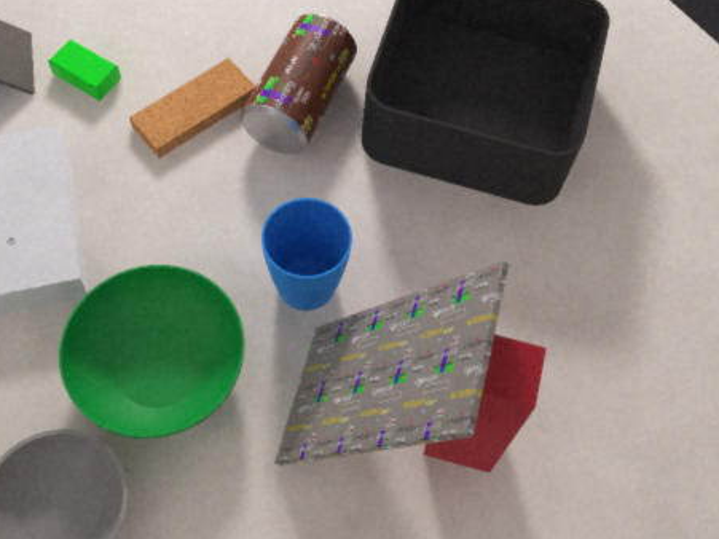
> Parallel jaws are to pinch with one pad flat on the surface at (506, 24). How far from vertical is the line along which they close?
Around 90 deg.
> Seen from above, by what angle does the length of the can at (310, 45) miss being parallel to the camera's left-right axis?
Around 67 deg.
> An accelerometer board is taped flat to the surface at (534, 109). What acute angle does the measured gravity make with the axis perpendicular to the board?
Around 0 deg.
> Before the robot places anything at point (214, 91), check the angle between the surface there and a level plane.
Around 0 deg.
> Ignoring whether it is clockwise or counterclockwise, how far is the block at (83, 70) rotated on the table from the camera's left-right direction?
Around 32 deg.
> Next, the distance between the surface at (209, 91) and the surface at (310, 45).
Around 0.107 m.
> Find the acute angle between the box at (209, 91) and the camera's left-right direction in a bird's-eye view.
Around 40 deg.
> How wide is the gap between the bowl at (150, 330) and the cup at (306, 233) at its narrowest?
Around 0.037 m.
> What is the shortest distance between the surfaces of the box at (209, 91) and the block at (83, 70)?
Around 0.042 m.
